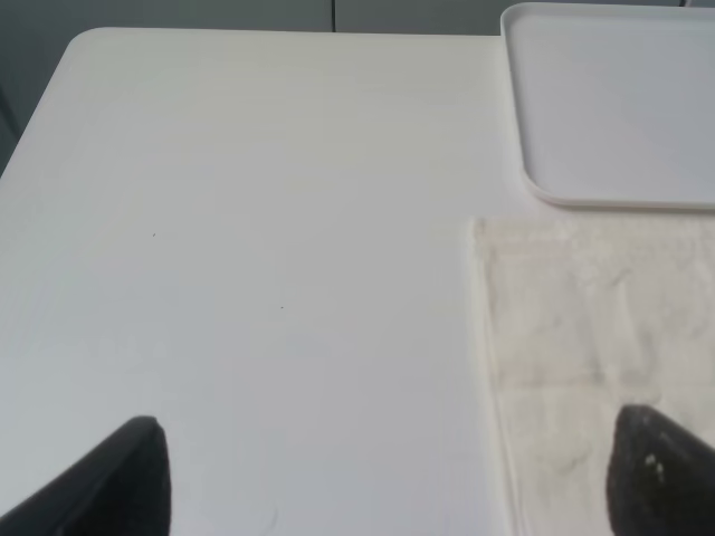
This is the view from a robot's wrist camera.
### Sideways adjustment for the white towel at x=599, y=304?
0.157 meters to the right

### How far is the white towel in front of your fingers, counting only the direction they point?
0.310 meters

